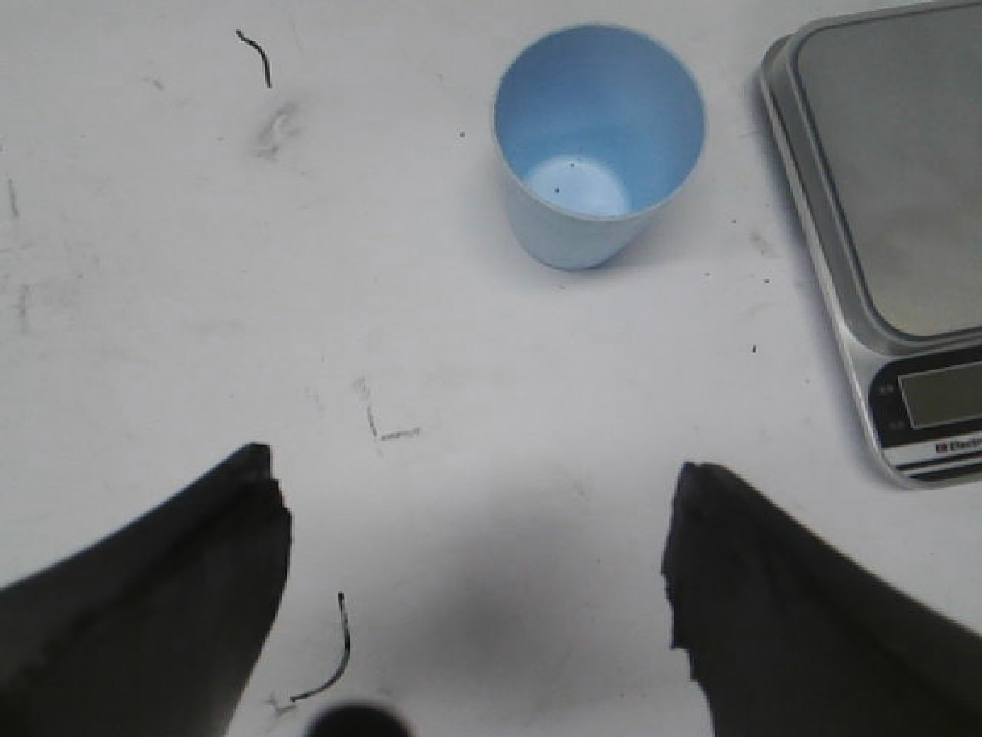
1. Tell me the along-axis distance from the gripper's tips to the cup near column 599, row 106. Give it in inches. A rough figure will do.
Close to 9 in.
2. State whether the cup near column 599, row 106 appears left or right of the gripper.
Right, as far as I can tell.
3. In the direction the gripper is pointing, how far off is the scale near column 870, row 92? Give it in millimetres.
About 232 mm.
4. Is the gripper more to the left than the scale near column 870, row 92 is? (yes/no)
yes
